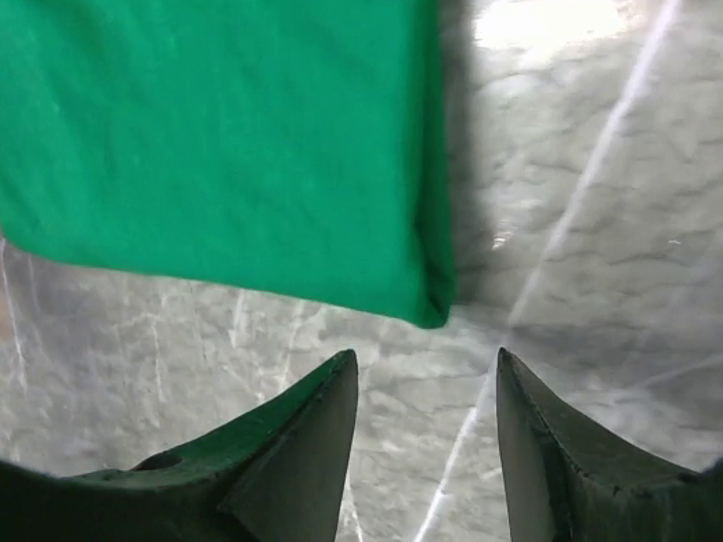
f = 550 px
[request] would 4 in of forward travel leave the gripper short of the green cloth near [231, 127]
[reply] no
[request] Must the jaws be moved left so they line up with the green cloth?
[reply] yes
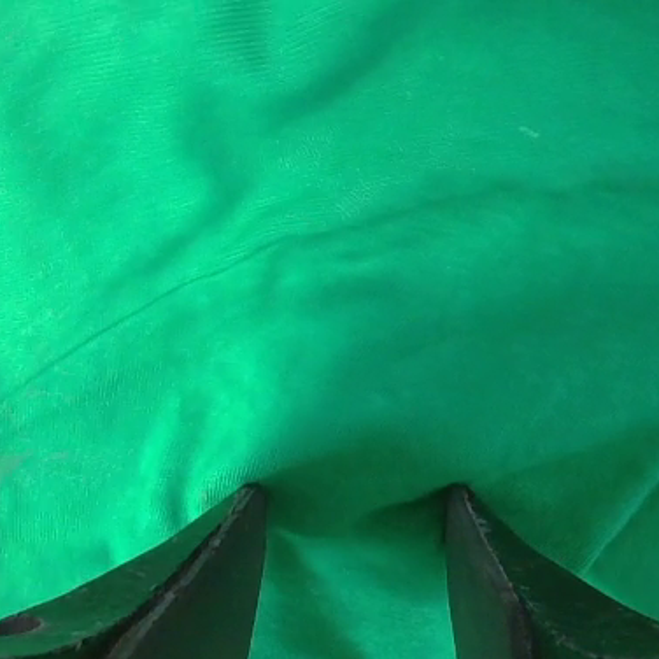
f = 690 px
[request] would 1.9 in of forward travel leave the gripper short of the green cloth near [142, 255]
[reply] no
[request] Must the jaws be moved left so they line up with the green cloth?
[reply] yes
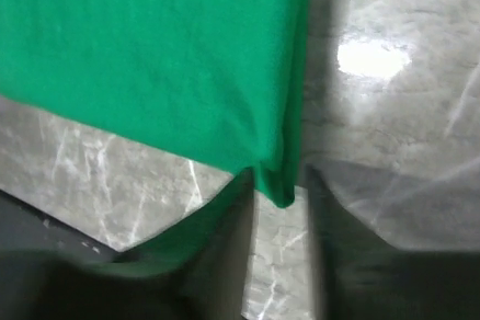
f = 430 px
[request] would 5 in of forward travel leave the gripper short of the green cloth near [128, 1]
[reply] no
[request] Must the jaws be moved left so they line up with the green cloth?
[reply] yes
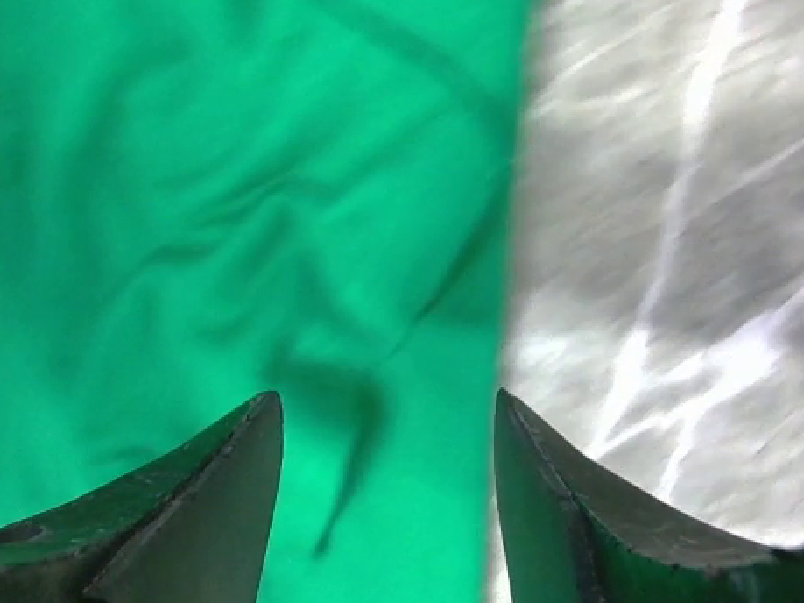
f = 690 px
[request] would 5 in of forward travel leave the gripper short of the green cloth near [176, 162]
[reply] no
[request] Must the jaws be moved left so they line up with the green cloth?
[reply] yes
